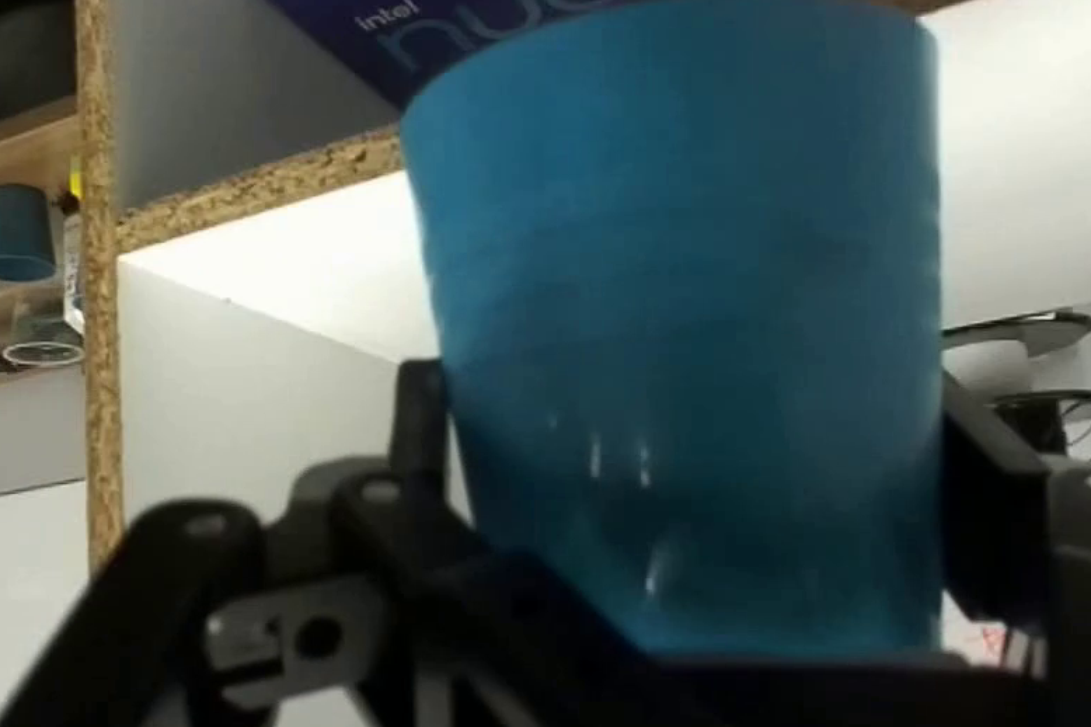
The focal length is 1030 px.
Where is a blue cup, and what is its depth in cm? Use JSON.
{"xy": [675, 181], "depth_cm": 12.5}
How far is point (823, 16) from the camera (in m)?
0.127
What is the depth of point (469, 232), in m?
0.141
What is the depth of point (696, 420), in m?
0.127
